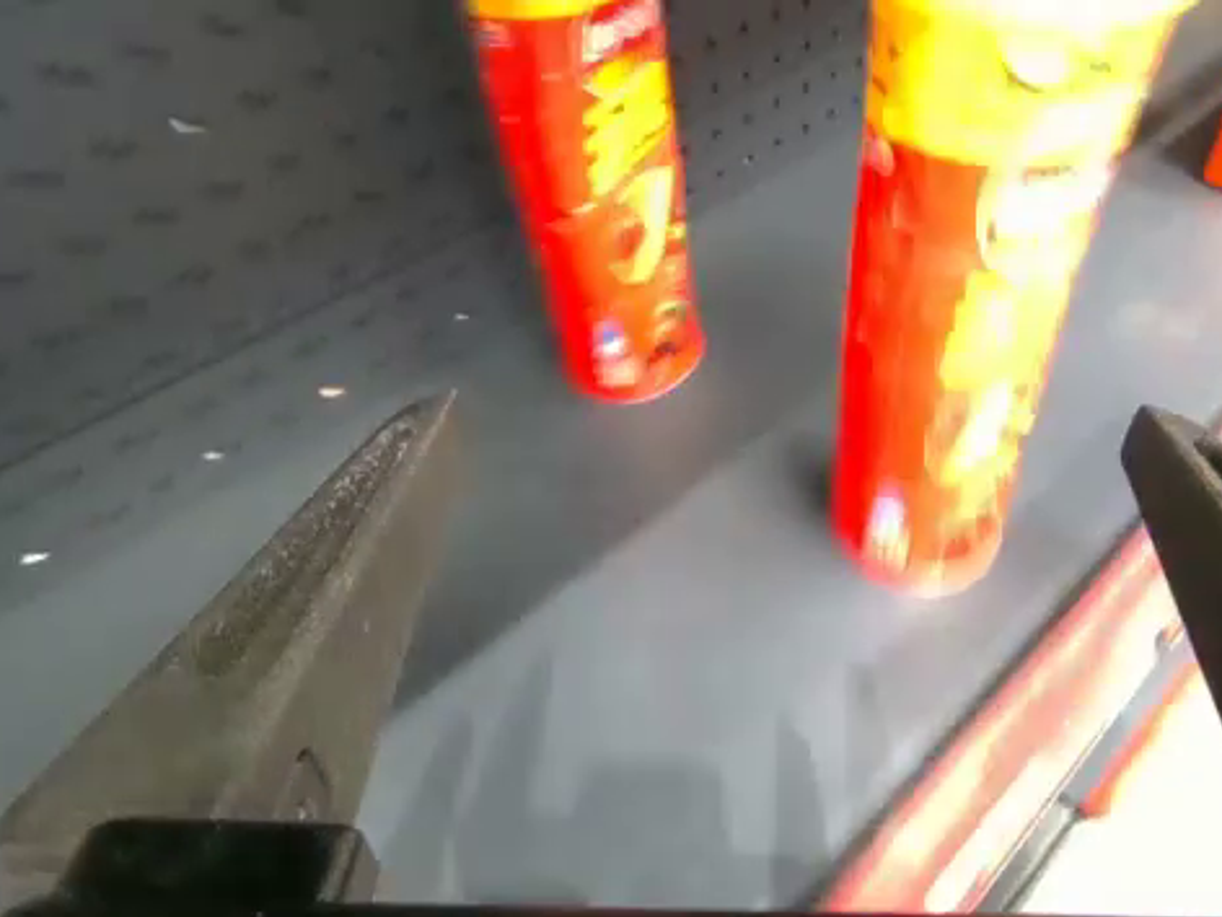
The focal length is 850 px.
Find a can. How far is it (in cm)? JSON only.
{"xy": [568, 53], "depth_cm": 26.8}
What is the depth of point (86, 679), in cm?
29.6
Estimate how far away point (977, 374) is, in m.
0.239
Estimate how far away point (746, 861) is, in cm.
24.9
